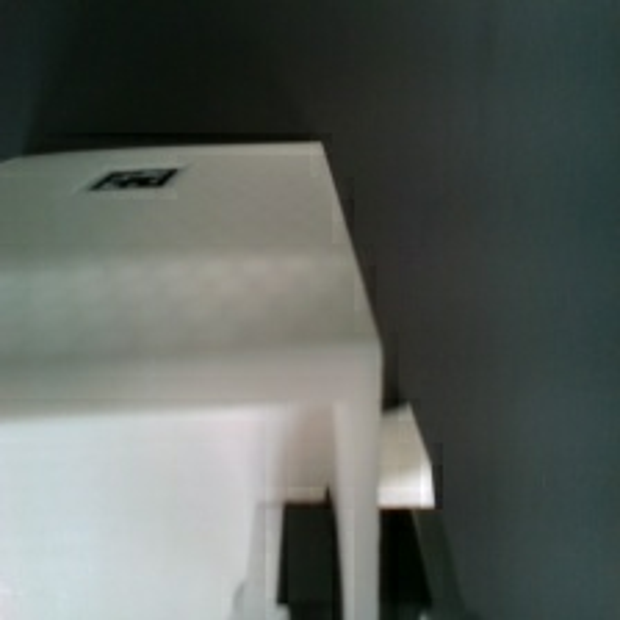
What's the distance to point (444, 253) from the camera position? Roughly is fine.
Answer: 18 centimetres
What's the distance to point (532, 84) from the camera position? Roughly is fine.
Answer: 17 centimetres
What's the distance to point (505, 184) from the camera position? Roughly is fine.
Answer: 18 centimetres
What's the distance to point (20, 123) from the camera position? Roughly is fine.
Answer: 16 centimetres
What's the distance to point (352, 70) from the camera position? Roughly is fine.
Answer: 16 centimetres
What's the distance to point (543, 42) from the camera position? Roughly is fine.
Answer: 17 centimetres
